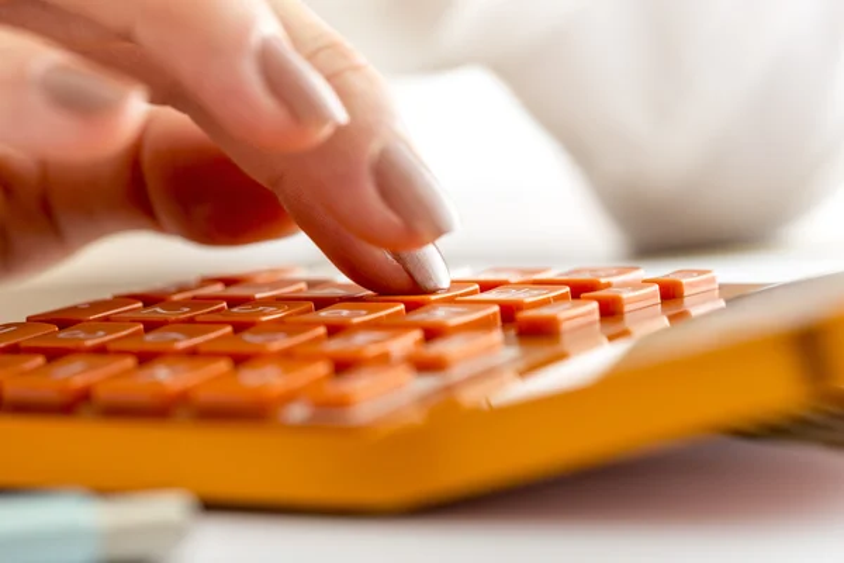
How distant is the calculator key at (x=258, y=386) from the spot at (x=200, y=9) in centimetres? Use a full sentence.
Between the spot at (x=200, y=9) and the calculator key at (x=258, y=386), the distance is 7 cm.
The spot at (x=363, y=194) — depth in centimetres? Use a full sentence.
The estimated depth of the spot at (x=363, y=194) from the camera is 24 cm.
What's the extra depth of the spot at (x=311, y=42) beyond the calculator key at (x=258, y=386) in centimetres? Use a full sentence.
Relative to the calculator key at (x=258, y=386), the spot at (x=311, y=42) is further back by 7 cm.
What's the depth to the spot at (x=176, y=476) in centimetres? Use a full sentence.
The z-distance from the camera to the spot at (x=176, y=476) is 18 cm.
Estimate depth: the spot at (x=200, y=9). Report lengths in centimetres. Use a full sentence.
The camera is separated from the spot at (x=200, y=9) by 23 cm.
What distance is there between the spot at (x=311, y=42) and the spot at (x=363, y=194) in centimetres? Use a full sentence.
The segment joining the spot at (x=311, y=42) and the spot at (x=363, y=194) has a length of 3 cm.
